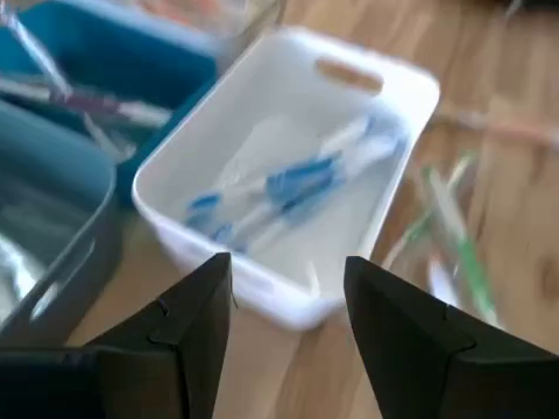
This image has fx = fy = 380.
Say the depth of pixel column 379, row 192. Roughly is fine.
I'd say 30 cm.
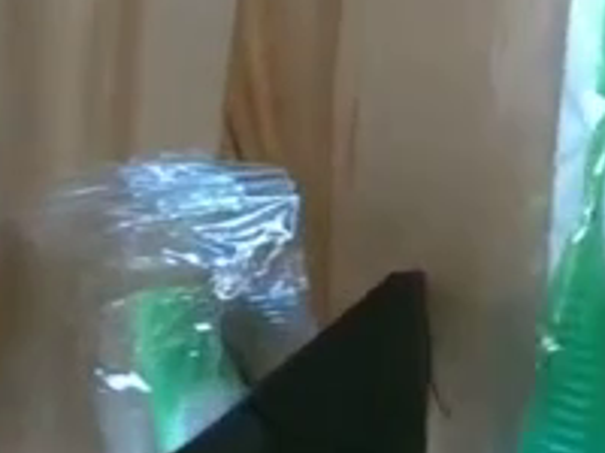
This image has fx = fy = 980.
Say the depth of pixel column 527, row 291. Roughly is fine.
I'd say 10 cm.
